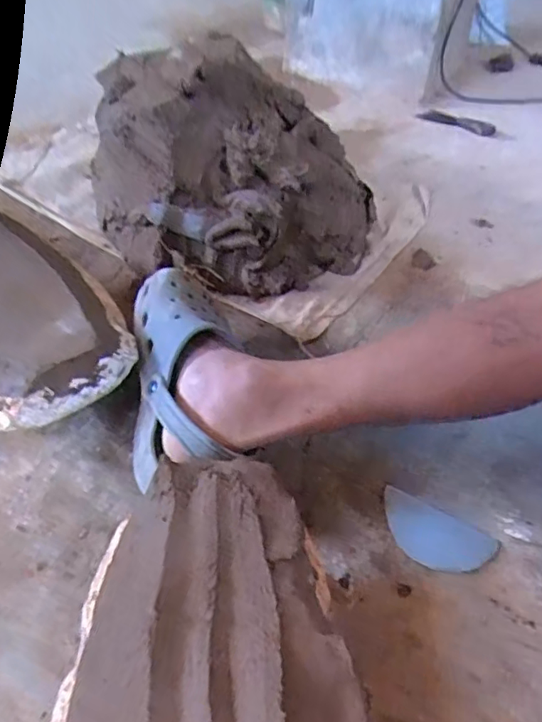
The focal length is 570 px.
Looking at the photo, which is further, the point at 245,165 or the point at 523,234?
the point at 523,234

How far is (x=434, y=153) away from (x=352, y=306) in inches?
22.45

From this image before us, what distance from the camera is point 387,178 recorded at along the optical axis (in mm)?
1043

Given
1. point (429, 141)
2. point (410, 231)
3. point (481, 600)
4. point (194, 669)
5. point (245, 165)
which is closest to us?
point (194, 669)

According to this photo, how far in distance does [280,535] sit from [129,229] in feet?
1.707

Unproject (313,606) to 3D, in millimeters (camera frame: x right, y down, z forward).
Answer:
(30, 175, 405)

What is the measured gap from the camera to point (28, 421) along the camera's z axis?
523mm

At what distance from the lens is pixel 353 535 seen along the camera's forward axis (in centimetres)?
52.9

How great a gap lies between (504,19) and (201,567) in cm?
197.4

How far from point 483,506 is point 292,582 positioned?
0.248 m

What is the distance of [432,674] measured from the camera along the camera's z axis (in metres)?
0.451

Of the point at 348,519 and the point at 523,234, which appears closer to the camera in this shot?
the point at 348,519

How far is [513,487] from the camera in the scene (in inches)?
22.88

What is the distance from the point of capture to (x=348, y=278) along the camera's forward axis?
806 mm

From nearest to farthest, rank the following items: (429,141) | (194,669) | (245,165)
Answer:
(194,669), (245,165), (429,141)

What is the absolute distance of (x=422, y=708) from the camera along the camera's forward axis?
43.3 centimetres

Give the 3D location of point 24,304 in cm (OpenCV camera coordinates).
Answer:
(-26.3, -6.0, 60.8)

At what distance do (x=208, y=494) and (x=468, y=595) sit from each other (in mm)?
251

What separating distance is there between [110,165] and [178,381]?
16.68 inches

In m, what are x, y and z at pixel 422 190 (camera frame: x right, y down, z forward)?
(0.266, -0.300, 1.003)

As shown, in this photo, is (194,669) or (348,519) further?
(348,519)

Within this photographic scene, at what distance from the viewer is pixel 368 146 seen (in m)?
1.124

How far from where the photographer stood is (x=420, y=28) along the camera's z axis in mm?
1292
